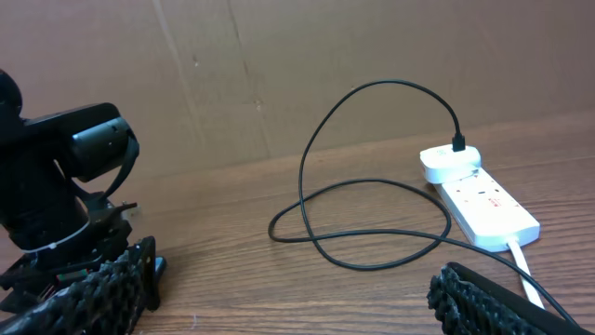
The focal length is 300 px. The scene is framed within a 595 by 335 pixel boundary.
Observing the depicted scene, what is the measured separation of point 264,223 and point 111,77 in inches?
18.61

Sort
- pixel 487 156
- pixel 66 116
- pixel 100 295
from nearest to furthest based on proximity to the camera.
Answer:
pixel 100 295
pixel 66 116
pixel 487 156

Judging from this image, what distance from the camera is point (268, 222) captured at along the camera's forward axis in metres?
0.44

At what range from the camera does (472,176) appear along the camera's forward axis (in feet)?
1.25

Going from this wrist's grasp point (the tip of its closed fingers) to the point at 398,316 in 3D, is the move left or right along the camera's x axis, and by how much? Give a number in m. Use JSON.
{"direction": "right", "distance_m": 0.093}

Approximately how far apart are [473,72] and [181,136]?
0.59m

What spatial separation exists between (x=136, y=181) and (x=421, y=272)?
2.165 feet

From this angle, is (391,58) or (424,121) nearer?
(391,58)

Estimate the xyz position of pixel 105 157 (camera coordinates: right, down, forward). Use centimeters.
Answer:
(-18.2, -0.8, 28.9)

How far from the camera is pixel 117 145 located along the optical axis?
29.7cm

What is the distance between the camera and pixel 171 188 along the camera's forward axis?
63.7 cm

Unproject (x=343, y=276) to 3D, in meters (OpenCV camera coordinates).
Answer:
(0.052, 0.119, 0.323)

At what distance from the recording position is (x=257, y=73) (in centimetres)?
58.7

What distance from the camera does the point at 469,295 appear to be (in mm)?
81

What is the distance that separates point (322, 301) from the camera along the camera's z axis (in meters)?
0.30

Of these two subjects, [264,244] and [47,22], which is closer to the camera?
[264,244]

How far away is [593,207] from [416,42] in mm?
349

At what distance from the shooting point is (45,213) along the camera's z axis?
0.26 m

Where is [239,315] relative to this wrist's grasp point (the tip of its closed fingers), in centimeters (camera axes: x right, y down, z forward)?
(-5.7, 11.9, 21.4)

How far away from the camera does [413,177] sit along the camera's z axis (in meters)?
0.46

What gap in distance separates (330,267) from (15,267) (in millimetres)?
313

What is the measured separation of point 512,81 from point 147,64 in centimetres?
69.3

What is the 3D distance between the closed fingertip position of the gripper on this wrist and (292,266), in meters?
0.27

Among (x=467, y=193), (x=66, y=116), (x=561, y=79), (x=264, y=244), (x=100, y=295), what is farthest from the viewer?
(x=561, y=79)

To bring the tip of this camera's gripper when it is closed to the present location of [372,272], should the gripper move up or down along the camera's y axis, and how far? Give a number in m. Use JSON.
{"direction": "down", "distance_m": 0.078}

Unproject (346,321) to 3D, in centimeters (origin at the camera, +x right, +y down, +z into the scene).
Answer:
(4.7, 14.3, 27.6)

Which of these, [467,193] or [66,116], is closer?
[66,116]
